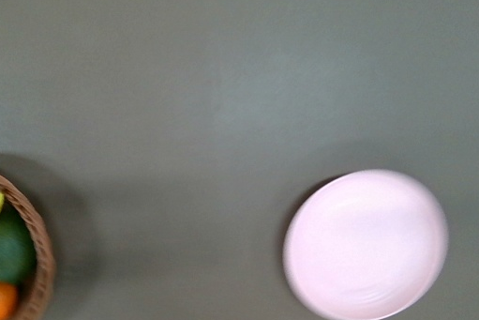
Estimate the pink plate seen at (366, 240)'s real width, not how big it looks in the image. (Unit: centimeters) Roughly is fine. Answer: 21 cm or so.
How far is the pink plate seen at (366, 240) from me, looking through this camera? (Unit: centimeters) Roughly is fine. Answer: About 47 cm from the camera.
